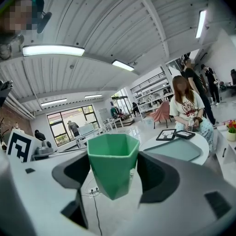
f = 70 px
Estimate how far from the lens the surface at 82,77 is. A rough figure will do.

232 centimetres

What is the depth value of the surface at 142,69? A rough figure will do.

336 centimetres

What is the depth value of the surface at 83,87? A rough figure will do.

312 centimetres

